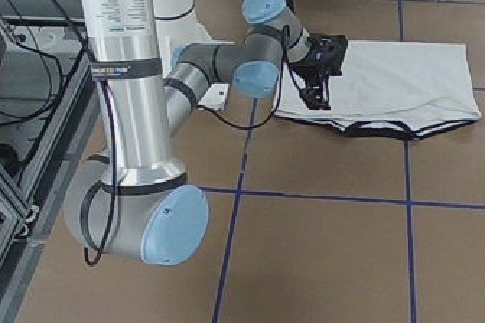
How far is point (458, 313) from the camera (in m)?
1.080
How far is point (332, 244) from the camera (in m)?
1.172
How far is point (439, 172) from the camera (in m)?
1.293
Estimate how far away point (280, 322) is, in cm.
106.8
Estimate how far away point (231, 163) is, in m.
1.304
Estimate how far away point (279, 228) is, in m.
1.194
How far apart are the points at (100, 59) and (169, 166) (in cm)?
15.8
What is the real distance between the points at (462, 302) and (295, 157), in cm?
52.2
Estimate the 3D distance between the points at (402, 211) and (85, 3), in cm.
79.8
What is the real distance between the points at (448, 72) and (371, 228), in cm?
55.9
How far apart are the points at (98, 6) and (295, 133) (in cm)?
76.3
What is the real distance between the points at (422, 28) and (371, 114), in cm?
42.2
